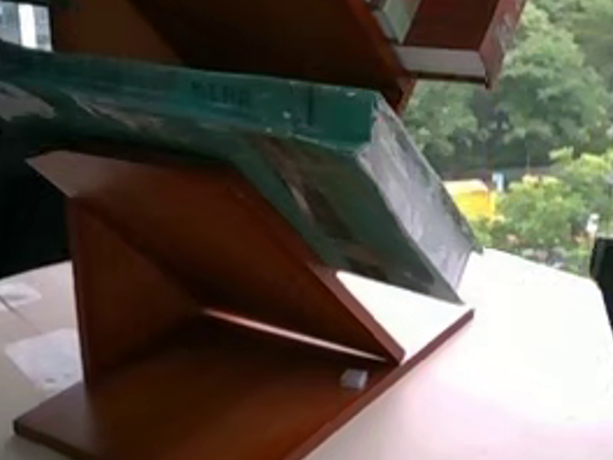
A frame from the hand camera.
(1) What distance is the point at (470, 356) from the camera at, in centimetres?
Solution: 59.6
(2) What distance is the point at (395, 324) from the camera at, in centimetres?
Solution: 62.0
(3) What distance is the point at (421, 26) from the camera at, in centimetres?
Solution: 38.1
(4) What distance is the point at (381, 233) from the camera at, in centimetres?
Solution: 40.3
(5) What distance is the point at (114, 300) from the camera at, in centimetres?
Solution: 55.2
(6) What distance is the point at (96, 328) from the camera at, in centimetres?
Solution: 54.6
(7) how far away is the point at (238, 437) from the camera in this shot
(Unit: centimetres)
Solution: 48.9
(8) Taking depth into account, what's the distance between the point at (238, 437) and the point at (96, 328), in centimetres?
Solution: 11.7
